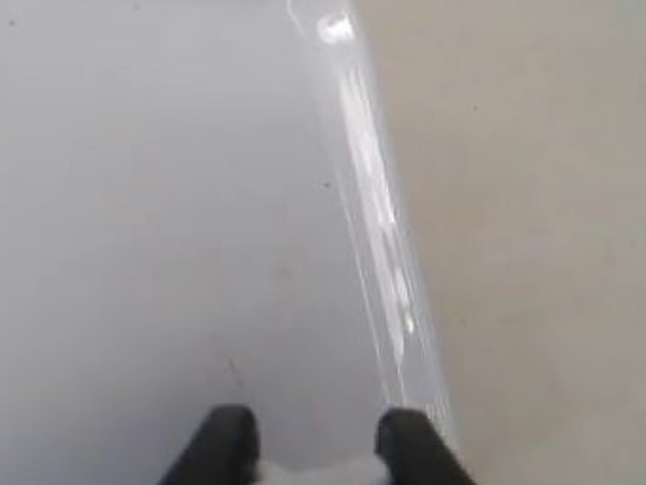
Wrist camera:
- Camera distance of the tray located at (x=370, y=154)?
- around 27.9 centimetres
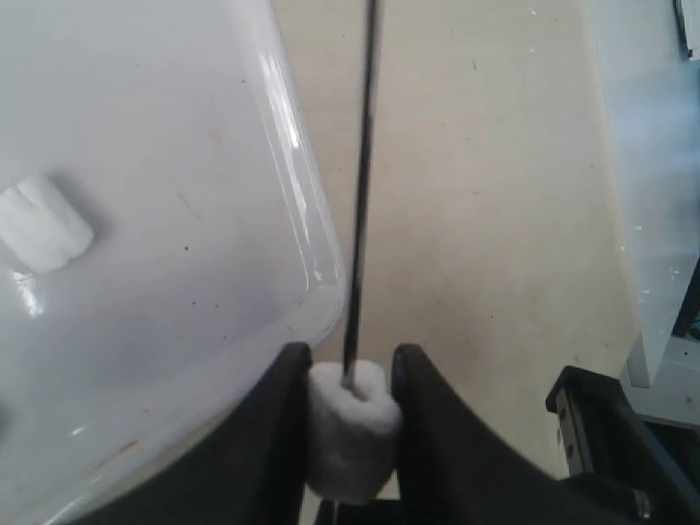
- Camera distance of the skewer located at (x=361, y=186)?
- around 30.2 centimetres
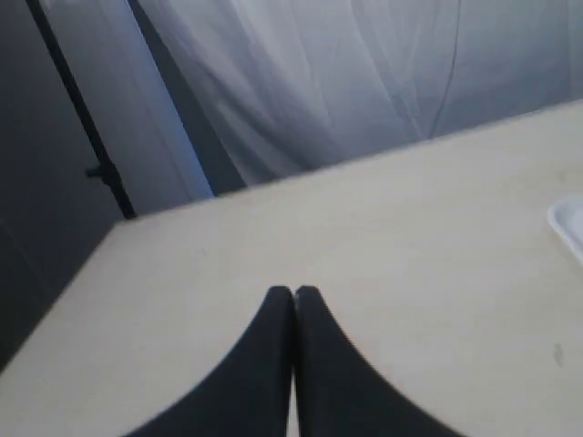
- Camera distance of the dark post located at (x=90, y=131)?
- around 80.8 centimetres
